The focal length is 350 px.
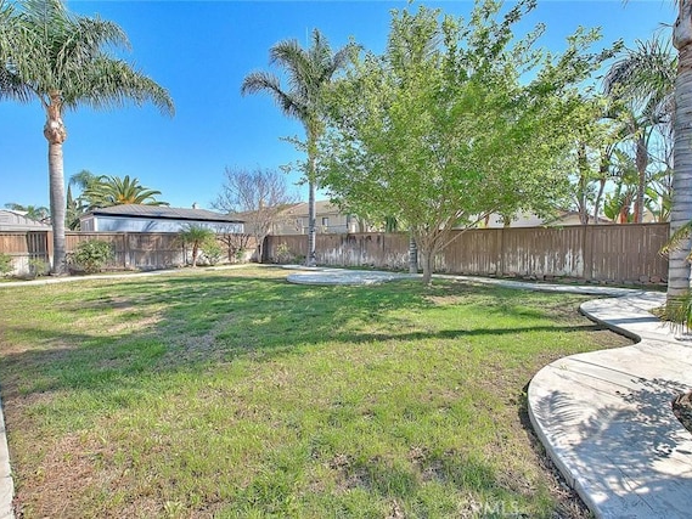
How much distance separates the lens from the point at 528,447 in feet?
7.87

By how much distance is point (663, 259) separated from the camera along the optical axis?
29.0ft

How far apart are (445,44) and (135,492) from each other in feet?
30.2

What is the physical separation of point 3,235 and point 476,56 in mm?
16913

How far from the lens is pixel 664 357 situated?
3862 mm

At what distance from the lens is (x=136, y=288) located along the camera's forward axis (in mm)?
10201

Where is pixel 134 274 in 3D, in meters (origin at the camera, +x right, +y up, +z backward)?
(-8.90, -0.62, -14.99)

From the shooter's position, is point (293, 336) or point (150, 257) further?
point (150, 257)

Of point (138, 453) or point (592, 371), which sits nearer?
point (138, 453)

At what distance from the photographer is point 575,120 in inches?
285

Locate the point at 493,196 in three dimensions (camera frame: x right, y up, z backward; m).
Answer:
(3.36, 1.44, -7.86)

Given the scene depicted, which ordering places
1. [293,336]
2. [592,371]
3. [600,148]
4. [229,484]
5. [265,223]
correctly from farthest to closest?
[265,223], [600,148], [293,336], [592,371], [229,484]

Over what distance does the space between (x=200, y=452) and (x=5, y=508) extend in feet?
3.19

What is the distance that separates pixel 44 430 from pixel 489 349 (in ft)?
14.4

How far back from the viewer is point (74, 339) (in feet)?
16.8

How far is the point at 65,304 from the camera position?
782cm

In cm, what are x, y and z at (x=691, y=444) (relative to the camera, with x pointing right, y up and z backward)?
(234, -125, -230)

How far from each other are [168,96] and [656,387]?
17.5 metres

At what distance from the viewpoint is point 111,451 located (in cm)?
244

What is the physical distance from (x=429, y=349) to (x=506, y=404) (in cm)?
141

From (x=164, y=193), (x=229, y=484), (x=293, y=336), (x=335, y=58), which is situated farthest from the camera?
(x=164, y=193)

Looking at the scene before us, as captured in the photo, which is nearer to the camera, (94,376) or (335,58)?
(94,376)

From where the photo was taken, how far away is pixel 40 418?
2.90 meters
